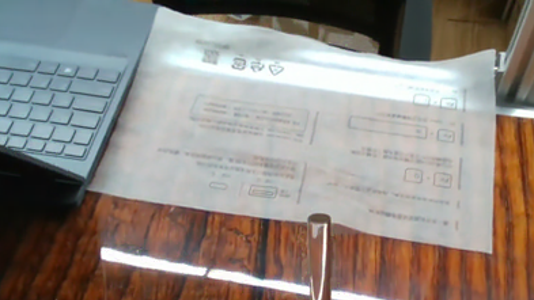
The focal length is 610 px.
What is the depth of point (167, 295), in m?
0.474
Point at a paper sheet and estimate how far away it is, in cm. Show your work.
Pixel: (281, 128)
Endpoints: (126, 105), (493, 152)
Size in the image = √((493 - 126)² + (152 - 105)²) = 370 px
True size ≈ 34.3 cm
Distance from the camera = focal length · true size / size in the image = 610 · 34.3 / 370 = 56.5 cm
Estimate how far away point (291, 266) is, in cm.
49.3
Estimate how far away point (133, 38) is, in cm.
60.2
